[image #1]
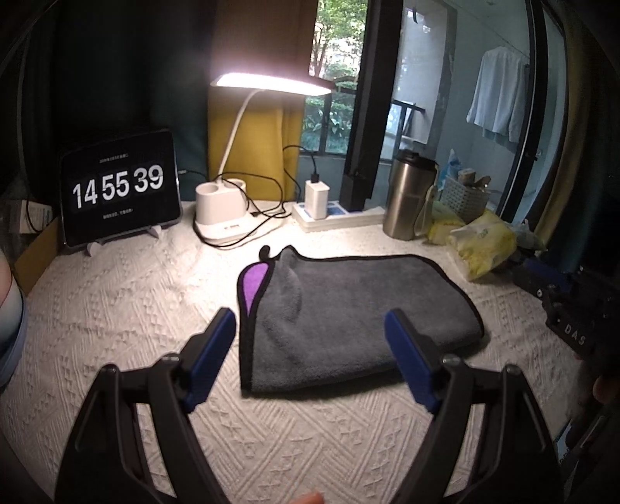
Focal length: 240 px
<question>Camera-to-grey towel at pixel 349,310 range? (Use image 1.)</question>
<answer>Approximately 0.272 meters</answer>
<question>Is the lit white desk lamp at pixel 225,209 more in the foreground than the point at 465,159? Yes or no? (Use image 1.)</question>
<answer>Yes</answer>
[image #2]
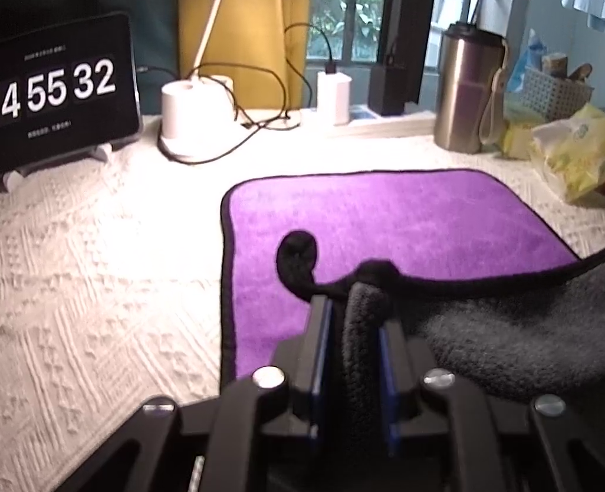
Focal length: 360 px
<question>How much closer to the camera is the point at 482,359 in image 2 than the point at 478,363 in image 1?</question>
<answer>0.100 meters</answer>
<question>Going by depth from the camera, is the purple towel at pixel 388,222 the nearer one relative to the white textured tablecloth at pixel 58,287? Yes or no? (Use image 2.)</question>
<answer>No</answer>
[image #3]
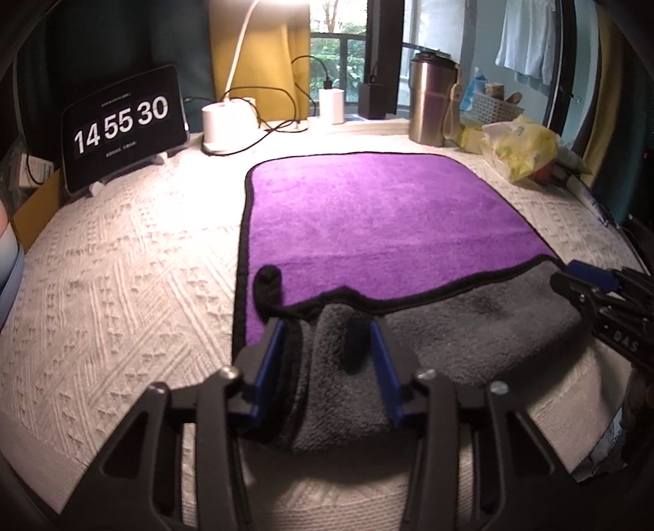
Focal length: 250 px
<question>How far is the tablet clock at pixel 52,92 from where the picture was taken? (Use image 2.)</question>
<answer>Approximately 0.342 meters</answer>
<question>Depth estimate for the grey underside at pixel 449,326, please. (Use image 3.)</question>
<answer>Approximately 0.123 meters</answer>
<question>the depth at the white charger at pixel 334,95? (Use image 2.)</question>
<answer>Approximately 0.399 meters</answer>
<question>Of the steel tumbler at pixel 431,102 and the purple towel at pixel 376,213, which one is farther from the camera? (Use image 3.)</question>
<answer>The steel tumbler</answer>
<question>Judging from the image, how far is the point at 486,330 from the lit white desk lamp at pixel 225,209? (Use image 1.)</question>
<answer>Approximately 0.458 meters</answer>
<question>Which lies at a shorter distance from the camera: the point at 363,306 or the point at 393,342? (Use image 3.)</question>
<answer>The point at 393,342</answer>
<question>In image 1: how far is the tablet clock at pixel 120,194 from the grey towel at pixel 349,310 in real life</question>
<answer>Approximately 0.417 meters</answer>
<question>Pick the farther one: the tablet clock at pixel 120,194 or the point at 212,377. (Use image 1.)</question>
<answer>The tablet clock at pixel 120,194</answer>
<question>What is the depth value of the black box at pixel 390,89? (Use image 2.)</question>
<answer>Approximately 0.428 meters</answer>
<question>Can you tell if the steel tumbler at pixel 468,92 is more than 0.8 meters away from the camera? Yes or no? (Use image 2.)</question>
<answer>No</answer>
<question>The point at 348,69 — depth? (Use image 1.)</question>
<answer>Approximately 1.829 meters</answer>
